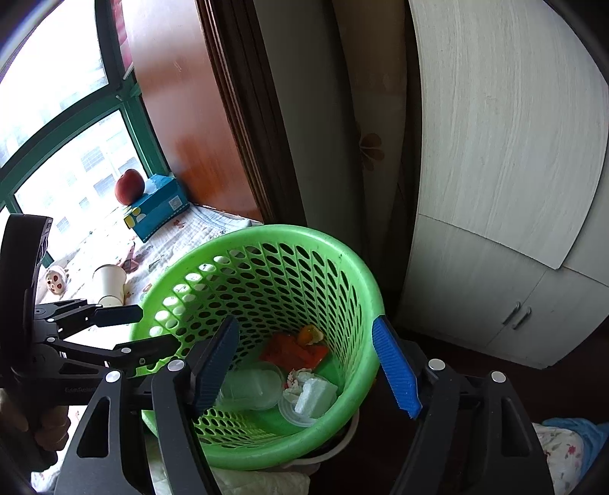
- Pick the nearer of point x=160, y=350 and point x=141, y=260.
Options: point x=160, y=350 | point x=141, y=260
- point x=160, y=350
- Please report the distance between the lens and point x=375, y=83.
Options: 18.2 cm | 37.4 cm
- 37.4 cm
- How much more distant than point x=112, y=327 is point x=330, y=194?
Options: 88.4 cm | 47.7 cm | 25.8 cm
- 25.8 cm
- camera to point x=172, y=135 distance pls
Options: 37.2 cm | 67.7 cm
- 37.2 cm
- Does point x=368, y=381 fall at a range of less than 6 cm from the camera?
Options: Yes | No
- No
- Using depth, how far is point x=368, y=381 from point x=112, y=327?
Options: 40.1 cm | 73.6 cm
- 40.1 cm
